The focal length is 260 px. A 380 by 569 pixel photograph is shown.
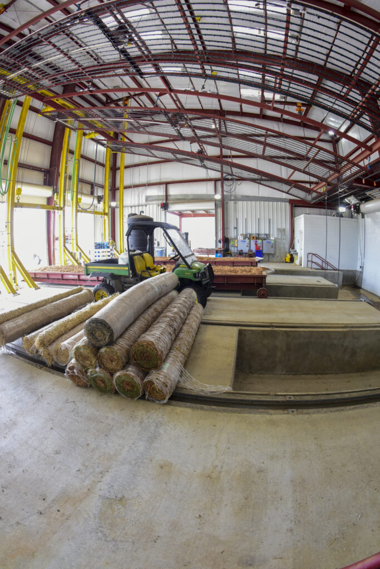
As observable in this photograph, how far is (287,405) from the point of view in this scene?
296 cm

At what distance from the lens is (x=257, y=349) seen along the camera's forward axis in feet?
16.1

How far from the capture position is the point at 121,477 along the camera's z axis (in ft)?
6.62

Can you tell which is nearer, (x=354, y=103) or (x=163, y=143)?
(x=354, y=103)

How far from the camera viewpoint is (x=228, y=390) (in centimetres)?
298

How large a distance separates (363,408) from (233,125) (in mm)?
13082

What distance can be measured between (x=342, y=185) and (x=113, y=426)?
13531 millimetres

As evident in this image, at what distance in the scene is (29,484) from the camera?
6.40 feet

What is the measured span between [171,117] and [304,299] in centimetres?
864

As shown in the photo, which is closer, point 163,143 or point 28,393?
point 28,393

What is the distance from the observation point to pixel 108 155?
1448cm

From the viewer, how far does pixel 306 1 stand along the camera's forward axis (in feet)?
16.0

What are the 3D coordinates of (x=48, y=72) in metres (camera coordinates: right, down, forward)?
(-4.02, -6.02, 7.43)

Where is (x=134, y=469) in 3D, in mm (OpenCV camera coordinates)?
(-441, 1472, 2078)

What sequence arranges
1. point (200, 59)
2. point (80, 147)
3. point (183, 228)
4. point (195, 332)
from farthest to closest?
point (183, 228) → point (80, 147) → point (200, 59) → point (195, 332)

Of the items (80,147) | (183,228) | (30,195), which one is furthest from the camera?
(183,228)

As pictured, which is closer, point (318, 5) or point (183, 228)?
point (318, 5)

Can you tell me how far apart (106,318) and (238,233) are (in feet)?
56.9

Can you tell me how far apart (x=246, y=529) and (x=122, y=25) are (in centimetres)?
864

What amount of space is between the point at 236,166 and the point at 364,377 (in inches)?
488

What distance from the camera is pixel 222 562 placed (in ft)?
4.98

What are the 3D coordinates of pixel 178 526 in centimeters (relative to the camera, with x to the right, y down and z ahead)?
(-7, 157, 169)

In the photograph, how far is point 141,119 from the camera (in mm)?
10312
